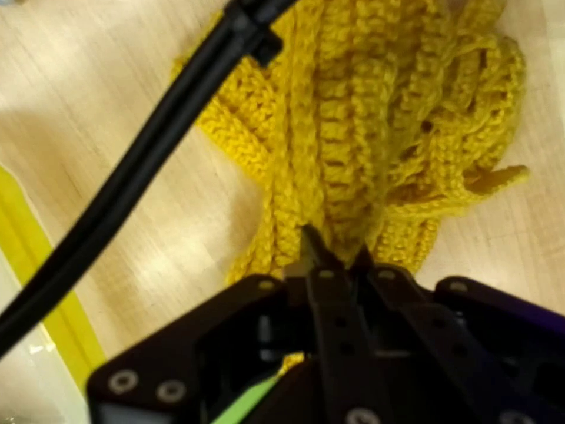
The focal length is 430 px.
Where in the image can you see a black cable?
(126, 188)

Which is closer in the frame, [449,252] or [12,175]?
[12,175]

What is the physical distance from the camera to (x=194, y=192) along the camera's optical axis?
246mm

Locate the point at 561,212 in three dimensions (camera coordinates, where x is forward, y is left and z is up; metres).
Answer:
(0.271, -0.168, -0.001)

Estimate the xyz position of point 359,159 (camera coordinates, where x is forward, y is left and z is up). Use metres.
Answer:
(0.165, -0.029, 0.020)

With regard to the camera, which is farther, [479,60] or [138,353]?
[479,60]

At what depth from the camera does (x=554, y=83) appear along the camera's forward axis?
236 mm

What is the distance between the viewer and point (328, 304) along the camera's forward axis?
0.11m

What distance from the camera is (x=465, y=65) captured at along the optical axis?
0.625ft

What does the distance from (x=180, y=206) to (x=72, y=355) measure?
0.10 m

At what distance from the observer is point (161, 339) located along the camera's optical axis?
0.315 feet

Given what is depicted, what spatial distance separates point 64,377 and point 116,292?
0.06 metres

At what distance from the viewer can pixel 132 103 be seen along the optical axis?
0.22 meters

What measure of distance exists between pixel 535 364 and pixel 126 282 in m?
0.23

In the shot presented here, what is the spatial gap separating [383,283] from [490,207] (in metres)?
0.17

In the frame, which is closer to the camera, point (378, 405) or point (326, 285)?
point (378, 405)

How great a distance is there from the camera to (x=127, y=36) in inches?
8.21

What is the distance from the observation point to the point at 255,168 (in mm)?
227
